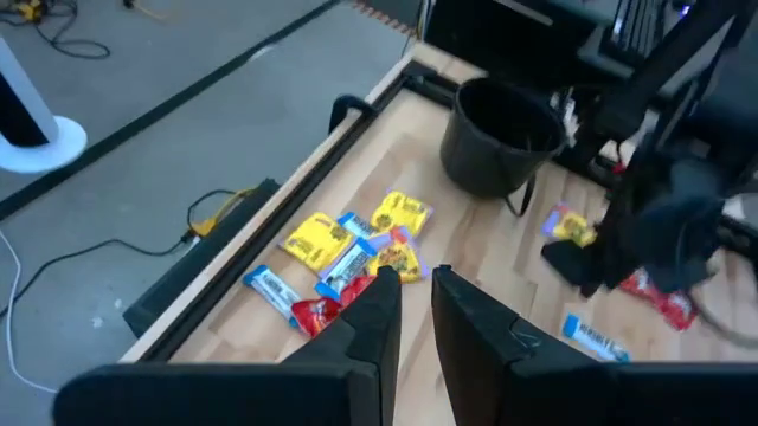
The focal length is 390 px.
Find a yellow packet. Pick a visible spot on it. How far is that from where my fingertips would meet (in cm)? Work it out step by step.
Where the fingertips would meet: pixel (418, 283), depth: about 11.0 cm
Yellow packet: pixel (320, 240), depth: about 52.4 cm
Ahead = object depth - fingertip depth = 52.4 - 11.0 = 41.4 cm
Right of the fingertips: about -9.5 cm
Down from the fingertips: about 1.4 cm
Straight-line distance = sqrt(ahead^2 + right^2 + down^2) = sqrt(41.4^2 + (-9.5)^2 + 1.4^2) = 42.5 cm
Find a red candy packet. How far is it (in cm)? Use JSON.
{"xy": [682, 320], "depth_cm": 57.7}
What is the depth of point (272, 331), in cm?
45.2
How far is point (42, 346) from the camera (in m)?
1.100
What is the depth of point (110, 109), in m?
1.650
